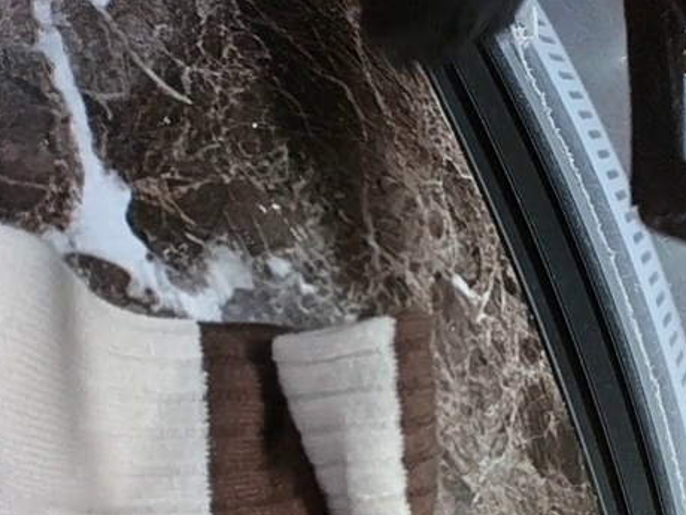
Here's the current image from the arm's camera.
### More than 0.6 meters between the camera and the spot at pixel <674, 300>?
No.

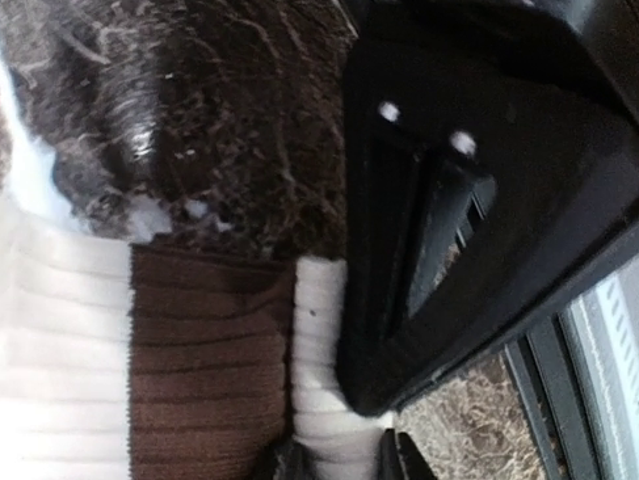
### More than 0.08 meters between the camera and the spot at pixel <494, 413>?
Yes.

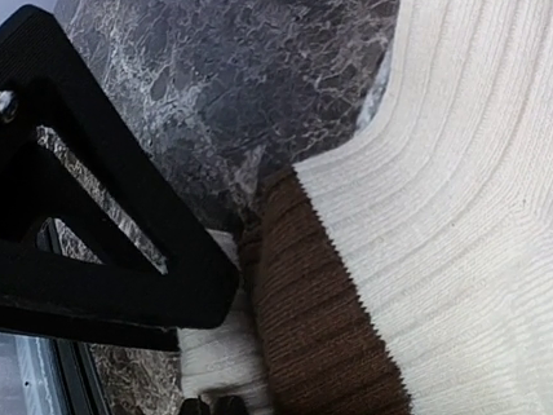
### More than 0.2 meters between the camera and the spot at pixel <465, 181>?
No.

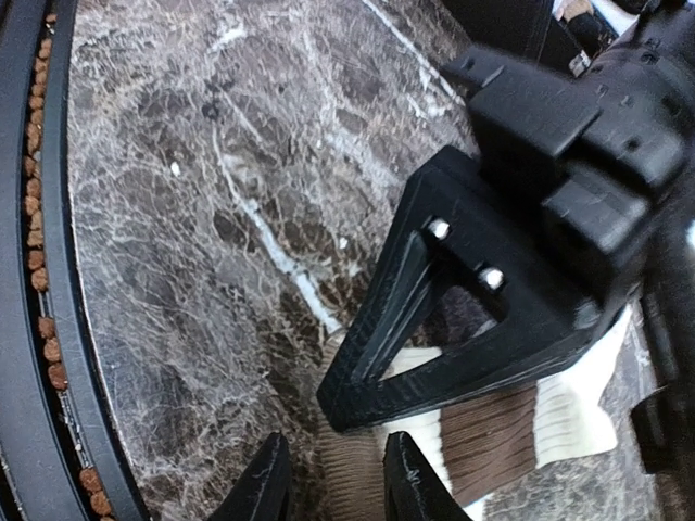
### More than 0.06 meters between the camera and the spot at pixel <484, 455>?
Yes.

